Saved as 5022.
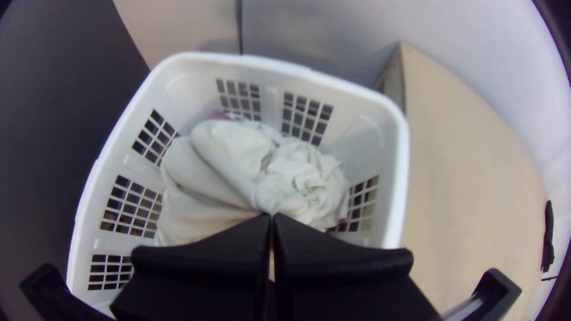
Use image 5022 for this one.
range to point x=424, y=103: 271 millimeters
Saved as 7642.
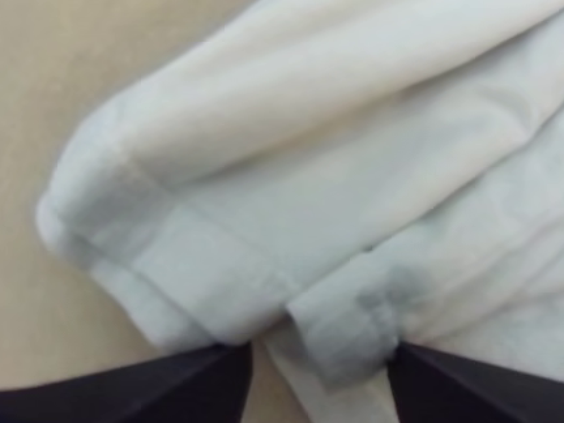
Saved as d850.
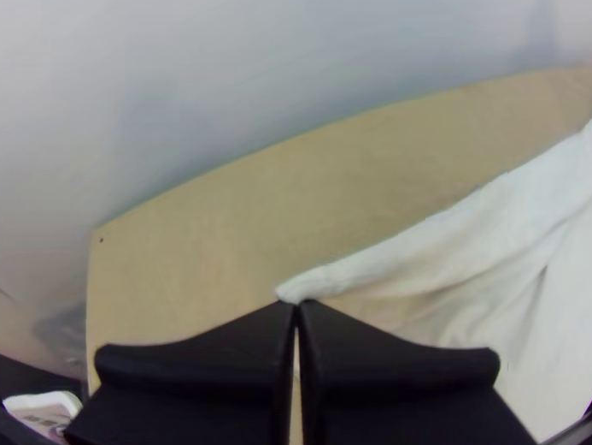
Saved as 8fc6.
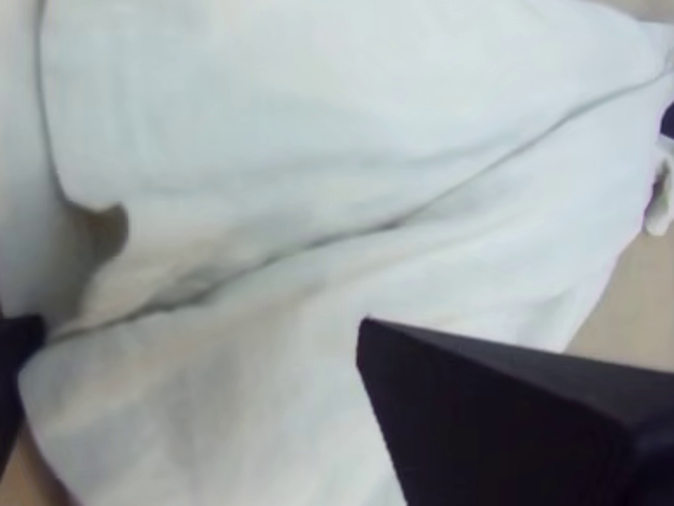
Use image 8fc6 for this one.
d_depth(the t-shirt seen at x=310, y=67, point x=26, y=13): 49 millimeters
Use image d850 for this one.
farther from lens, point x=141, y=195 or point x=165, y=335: Point x=141, y=195
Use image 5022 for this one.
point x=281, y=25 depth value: 441 millimeters
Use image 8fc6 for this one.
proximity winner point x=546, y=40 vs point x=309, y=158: Point x=309, y=158
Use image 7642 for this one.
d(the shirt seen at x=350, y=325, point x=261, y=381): 39 millimeters
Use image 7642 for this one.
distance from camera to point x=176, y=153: 101 millimeters
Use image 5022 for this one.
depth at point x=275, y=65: 275 millimeters
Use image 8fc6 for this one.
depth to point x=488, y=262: 201 millimeters
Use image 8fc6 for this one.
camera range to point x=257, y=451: 130 millimeters
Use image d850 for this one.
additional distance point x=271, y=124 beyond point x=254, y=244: 77 millimeters
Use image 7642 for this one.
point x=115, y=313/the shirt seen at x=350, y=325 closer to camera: The shirt seen at x=350, y=325
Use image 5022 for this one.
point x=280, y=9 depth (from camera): 396 millimeters
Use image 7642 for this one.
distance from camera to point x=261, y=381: 129 millimeters
